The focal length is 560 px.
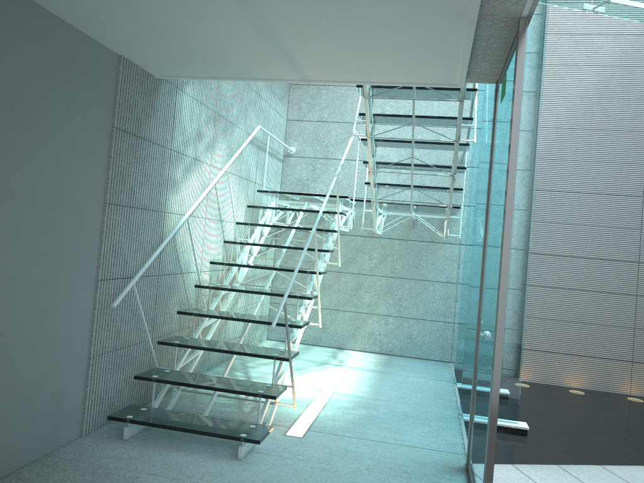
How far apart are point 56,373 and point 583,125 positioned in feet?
16.3

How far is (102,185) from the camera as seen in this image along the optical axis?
2899 mm

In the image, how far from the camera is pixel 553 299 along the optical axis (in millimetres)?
5372

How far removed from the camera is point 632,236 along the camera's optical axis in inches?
207

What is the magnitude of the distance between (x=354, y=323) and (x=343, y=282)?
446 millimetres

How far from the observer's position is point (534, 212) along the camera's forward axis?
545cm

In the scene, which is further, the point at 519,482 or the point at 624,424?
the point at 624,424

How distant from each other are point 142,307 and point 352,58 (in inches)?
75.7

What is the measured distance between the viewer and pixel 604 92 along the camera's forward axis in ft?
17.7

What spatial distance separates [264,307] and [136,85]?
3.27 m

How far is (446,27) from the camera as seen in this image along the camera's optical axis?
222 centimetres

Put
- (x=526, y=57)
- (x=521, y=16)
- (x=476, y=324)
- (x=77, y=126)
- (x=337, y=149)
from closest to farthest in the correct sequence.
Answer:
(x=521, y=16) → (x=77, y=126) → (x=476, y=324) → (x=526, y=57) → (x=337, y=149)

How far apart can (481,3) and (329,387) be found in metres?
3.11

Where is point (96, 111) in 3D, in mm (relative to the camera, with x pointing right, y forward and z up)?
(-1131, 2795, 554)

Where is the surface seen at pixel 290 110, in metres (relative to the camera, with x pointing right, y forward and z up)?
(-0.35, 6.16, 1.24)

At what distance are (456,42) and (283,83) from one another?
3.79 m

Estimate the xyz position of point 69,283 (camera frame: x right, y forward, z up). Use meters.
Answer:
(-1.22, 2.69, -0.30)

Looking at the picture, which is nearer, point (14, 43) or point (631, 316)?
point (14, 43)

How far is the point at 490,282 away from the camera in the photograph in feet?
8.30

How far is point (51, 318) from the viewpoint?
8.47ft

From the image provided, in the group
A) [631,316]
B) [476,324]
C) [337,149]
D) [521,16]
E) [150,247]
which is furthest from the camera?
[337,149]

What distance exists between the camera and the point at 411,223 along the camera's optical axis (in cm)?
584

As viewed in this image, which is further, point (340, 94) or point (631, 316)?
point (340, 94)
